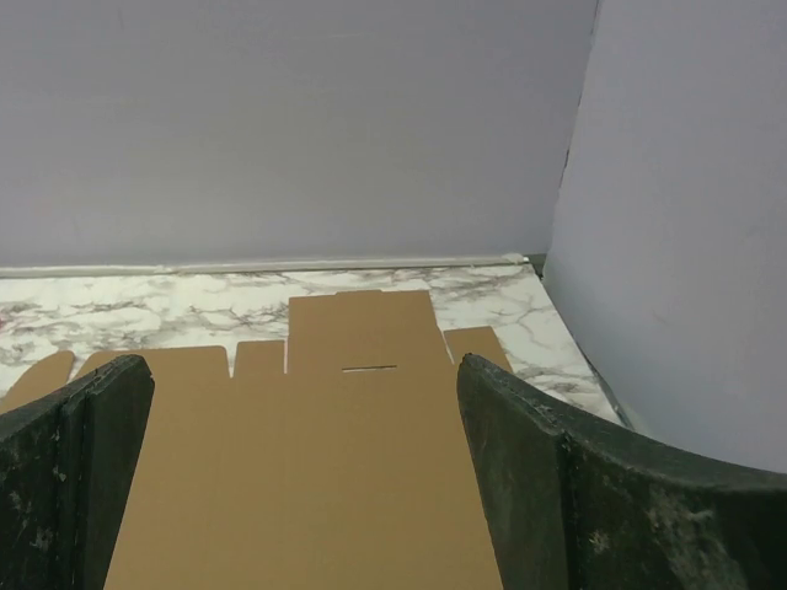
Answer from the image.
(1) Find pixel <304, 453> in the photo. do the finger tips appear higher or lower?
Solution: The finger tips are higher in the photo.
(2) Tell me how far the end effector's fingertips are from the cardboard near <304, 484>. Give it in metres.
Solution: Close to 0.35 metres.
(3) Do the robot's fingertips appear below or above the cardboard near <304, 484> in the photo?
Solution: In the photo, the robot's fingertips are above the cardboard near <304, 484>.
